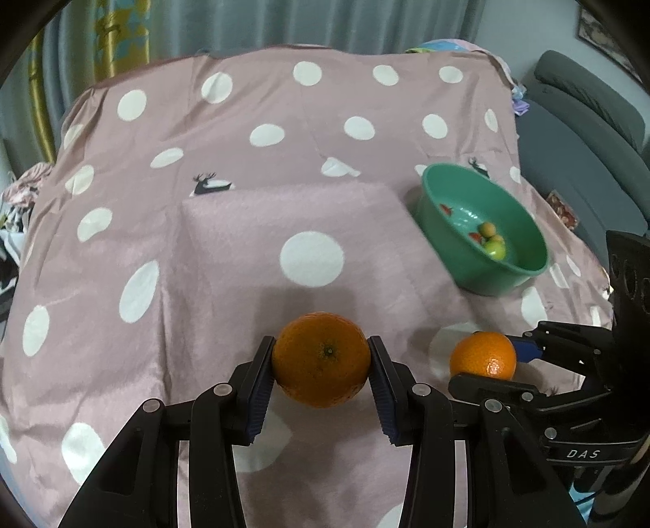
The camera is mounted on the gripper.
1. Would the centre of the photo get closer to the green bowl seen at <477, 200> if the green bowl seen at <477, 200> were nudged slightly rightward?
No
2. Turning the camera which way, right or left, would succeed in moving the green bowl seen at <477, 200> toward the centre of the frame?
Right
